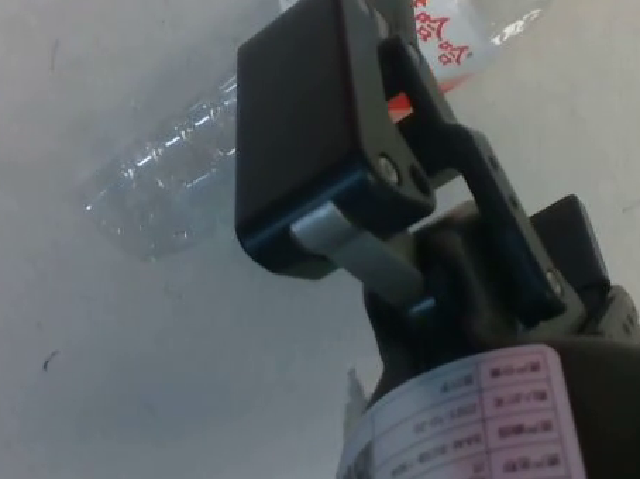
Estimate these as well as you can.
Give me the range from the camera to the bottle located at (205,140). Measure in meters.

approx. 0.298 meters

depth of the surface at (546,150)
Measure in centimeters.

approx. 37.4 centimeters

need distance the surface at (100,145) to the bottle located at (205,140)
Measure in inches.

approx. 3.4 inches

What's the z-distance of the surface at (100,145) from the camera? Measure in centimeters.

approx. 36.6 centimeters

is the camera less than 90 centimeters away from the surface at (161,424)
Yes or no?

yes

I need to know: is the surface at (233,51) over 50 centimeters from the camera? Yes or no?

no

